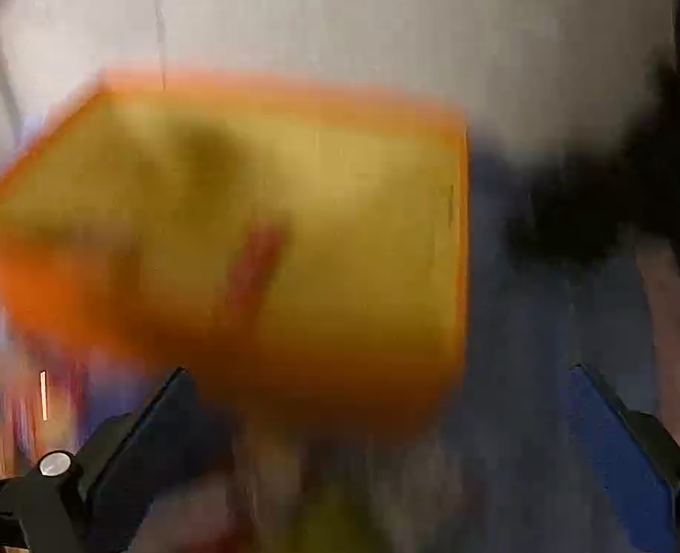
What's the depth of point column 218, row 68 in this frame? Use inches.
About 16.3 inches.
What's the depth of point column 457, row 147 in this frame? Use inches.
About 13.1 inches.
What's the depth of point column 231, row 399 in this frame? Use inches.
About 10.1 inches.
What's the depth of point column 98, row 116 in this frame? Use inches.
About 14.5 inches.
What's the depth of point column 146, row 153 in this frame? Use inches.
About 16.3 inches.
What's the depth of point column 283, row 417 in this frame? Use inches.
About 10.2 inches.
